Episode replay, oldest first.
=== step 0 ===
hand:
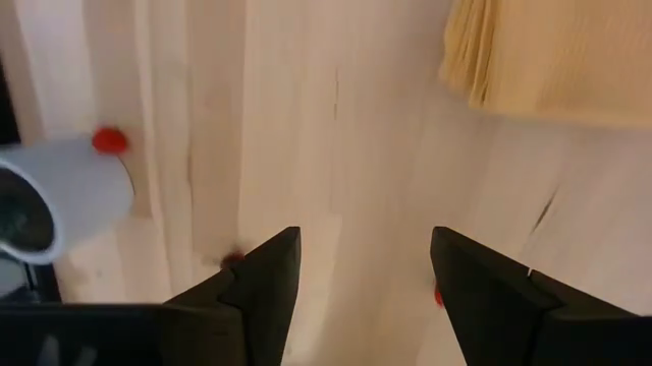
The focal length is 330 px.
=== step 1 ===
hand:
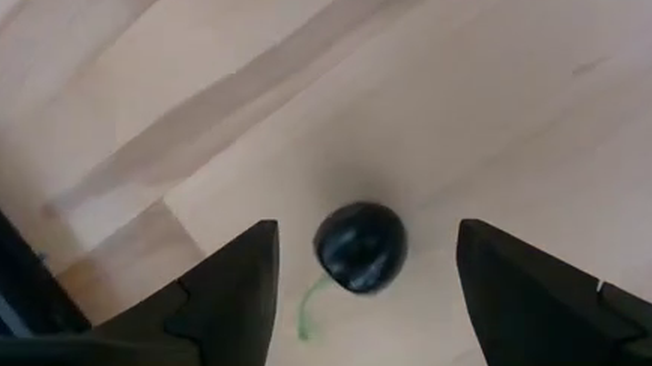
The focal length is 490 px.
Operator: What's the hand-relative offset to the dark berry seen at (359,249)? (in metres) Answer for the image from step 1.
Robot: 0.002 right, 0.012 down and 0.017 forward
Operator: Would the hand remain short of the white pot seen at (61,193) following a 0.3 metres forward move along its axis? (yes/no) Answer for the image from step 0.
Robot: no
